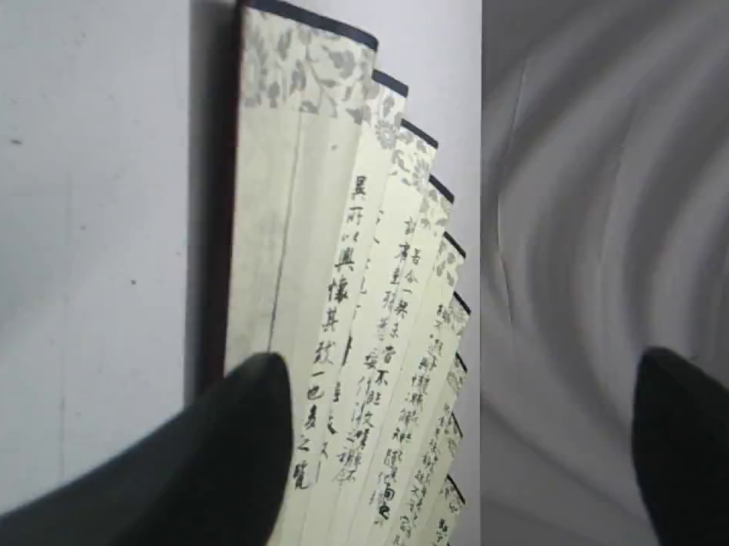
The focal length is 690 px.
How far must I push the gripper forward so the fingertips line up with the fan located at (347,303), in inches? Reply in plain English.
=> Ignoring sideways offset, the fan located at (347,303) is ahead of the fingertips along the gripper's axis by 5.0 inches.
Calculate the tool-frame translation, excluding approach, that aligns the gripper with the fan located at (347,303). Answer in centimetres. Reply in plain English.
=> To center the fan located at (347,303) on the tool axis, the gripper moves 4.0 centimetres left and 4.1 centimetres down.
